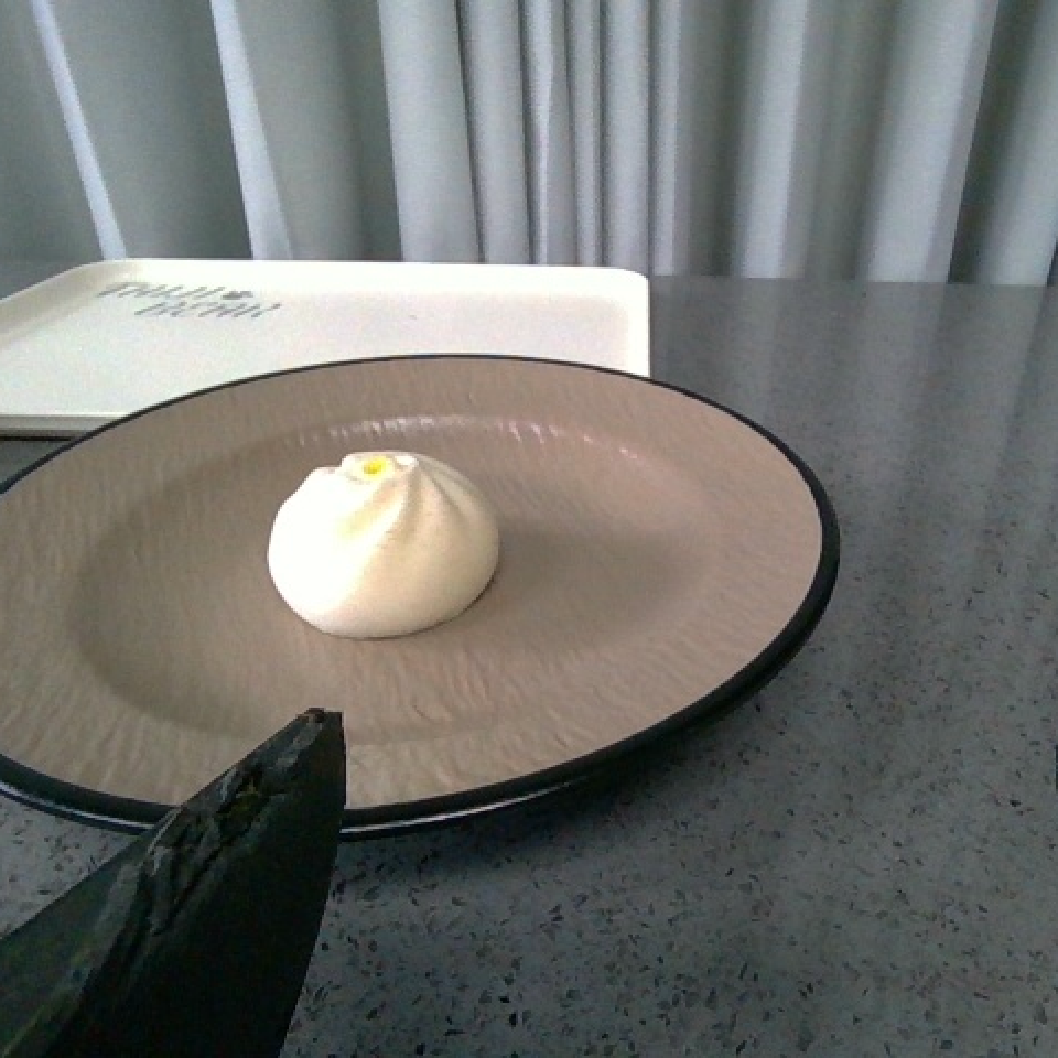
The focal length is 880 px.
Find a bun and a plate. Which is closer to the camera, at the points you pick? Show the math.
Bun: at (384, 545), depth ≈ 21.1 cm
Plate: at (633, 508), depth ≈ 27.2 cm
Compare the depths: 21.1 < 27.2
Closer to the camera: bun
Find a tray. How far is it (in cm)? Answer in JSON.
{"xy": [283, 331], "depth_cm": 52.1}
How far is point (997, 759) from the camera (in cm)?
22.1
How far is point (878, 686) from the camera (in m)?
0.245
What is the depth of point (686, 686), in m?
0.175
